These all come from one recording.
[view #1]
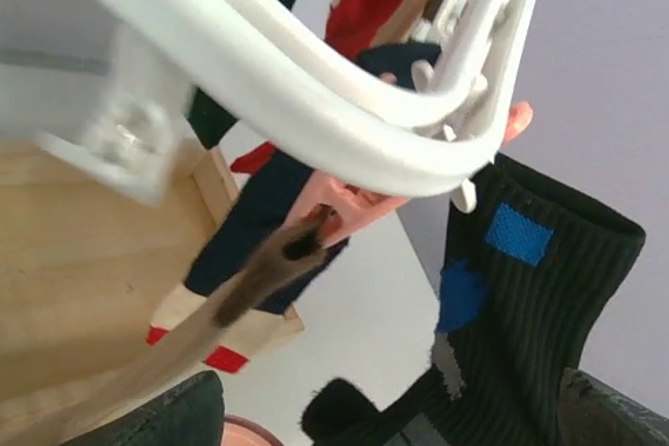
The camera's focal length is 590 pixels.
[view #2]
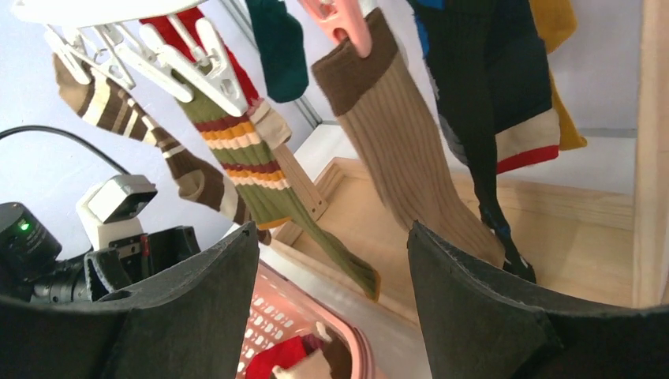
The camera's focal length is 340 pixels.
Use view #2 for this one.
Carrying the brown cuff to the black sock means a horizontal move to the right in the frame.
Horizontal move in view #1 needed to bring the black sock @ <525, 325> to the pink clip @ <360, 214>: left.
